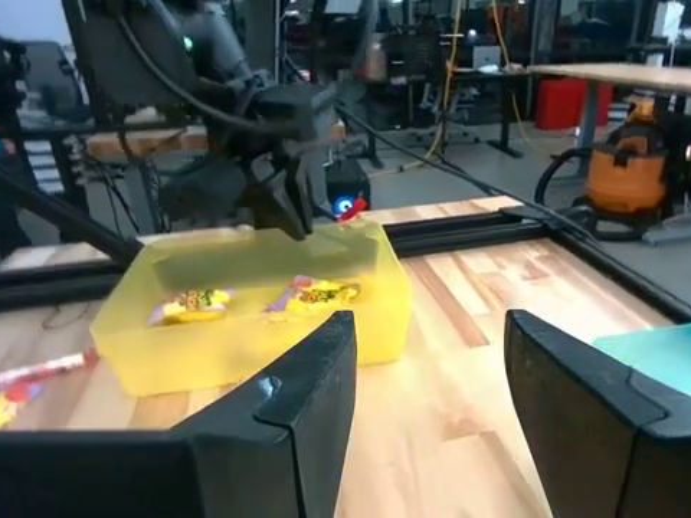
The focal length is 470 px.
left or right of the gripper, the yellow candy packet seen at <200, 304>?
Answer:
left
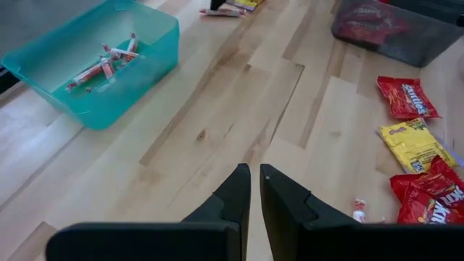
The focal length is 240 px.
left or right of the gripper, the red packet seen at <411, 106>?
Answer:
right
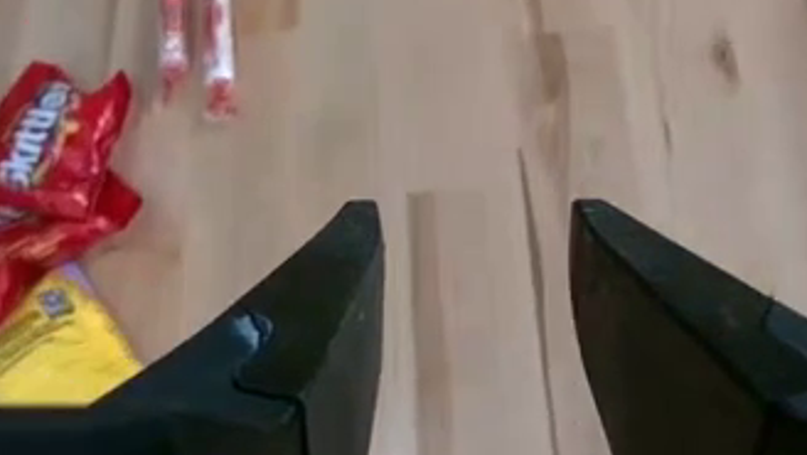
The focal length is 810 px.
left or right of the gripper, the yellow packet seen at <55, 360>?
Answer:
left
